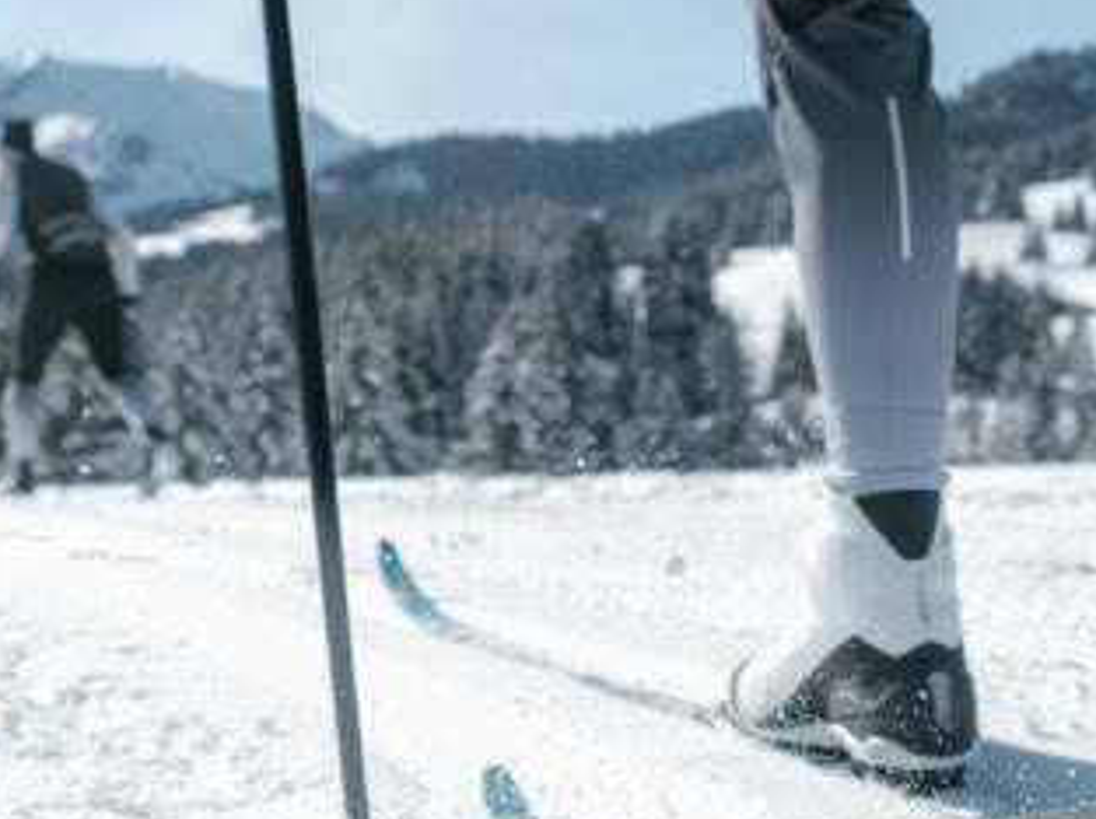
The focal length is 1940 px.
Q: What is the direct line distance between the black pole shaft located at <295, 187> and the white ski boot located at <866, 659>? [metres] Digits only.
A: 0.52
